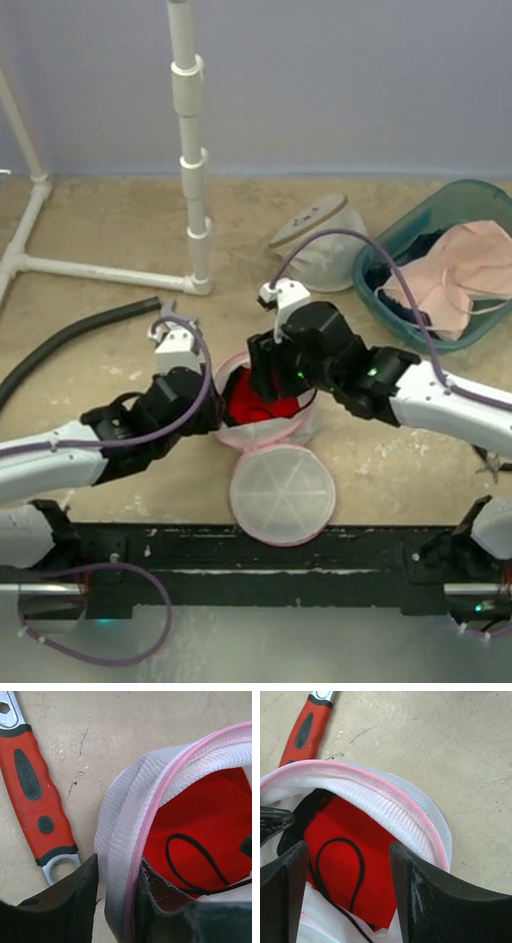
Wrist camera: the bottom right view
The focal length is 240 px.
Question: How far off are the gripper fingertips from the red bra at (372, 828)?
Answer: approx. 7.6 centimeters

